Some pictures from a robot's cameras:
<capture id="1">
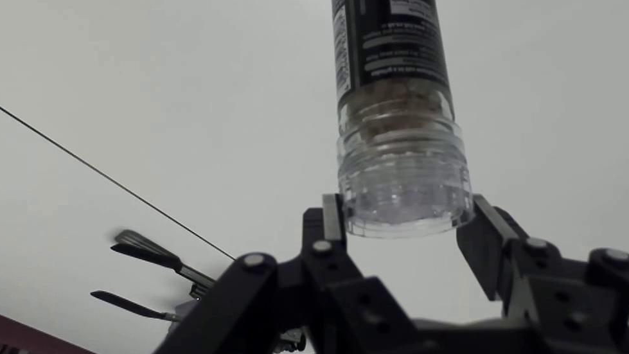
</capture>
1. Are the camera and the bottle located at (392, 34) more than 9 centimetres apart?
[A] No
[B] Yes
B
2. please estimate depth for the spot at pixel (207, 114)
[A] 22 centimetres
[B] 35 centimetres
B
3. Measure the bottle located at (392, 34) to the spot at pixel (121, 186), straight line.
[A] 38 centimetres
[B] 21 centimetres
A
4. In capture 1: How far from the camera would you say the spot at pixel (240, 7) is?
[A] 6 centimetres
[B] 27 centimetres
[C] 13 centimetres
B
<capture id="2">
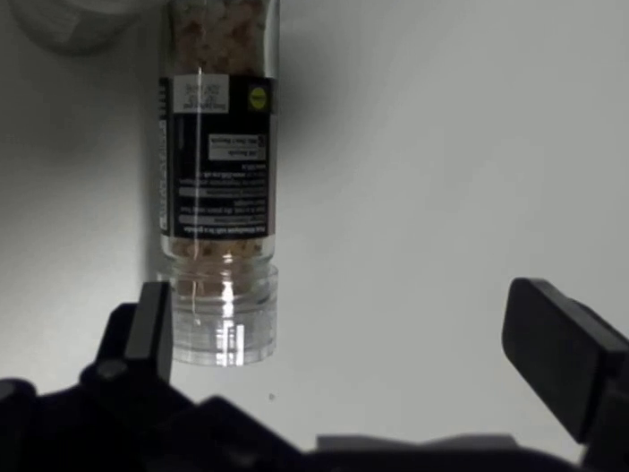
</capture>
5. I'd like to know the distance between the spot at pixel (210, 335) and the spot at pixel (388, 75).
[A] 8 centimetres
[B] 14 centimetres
B
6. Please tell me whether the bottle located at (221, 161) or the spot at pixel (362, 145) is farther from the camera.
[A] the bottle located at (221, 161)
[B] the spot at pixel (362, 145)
B
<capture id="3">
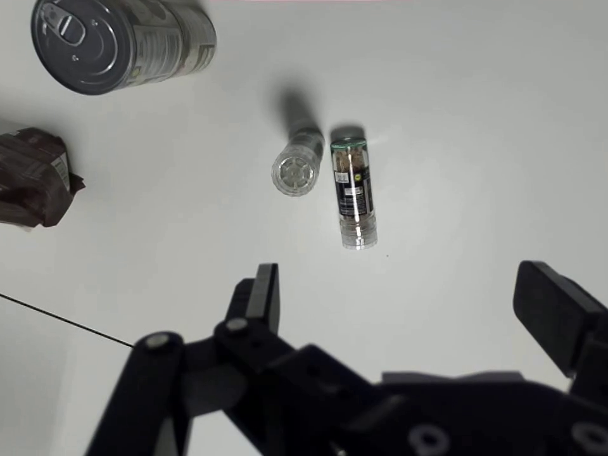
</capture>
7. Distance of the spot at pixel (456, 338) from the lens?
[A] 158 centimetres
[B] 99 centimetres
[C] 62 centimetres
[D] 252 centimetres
C
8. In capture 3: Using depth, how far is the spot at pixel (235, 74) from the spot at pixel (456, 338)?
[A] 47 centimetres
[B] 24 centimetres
A
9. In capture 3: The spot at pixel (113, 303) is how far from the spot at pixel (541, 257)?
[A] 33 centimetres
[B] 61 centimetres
B
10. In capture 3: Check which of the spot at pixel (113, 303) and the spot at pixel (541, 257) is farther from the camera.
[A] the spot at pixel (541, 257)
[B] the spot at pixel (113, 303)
B
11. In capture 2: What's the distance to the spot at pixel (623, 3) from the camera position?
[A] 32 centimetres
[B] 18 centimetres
A
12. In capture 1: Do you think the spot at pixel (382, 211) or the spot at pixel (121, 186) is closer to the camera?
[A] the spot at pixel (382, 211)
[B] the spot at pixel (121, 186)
A
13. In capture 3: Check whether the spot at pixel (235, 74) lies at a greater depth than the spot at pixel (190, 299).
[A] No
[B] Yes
A
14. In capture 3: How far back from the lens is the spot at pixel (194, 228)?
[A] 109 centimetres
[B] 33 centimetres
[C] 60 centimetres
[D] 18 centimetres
C
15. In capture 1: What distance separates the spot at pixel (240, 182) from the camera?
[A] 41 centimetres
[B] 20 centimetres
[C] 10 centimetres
A
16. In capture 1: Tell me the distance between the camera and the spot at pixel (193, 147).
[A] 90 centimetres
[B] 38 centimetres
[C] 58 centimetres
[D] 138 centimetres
B
